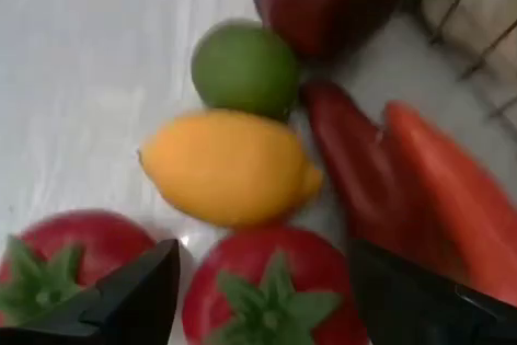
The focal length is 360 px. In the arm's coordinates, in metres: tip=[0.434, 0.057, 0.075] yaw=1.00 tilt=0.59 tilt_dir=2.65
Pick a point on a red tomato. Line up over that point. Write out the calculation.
Red tomato: at (273, 312)
Going straight down, the gripper lands at: (261, 260)
Offset right in the image ≈ 0.004 m
Offset up in the image ≈ -0.018 m
Image right, in the arm's axes = (cos(yaw), sin(yaw)) = (cos(1.00), sin(1.00)) = (0.540, 0.841)
Image up, in the arm's axes = (-sin(yaw), cos(yaw)) = (-0.841, 0.540)
Move = offset right * image right + offset up * image up = 0.004 * (0.540, 0.841) + (-0.018) * (-0.841, 0.540) = (0.017, -0.006) m
Goal = tip + move = (0.434, 0.057) + (0.017, -0.006) = (0.451, 0.051) m
Distance to move = sqrt(0.017^2 + (-0.006)^2) = 0.018 m
Lined up to begin with (within 0.02 m)? 0.018 < 0.02, so yes
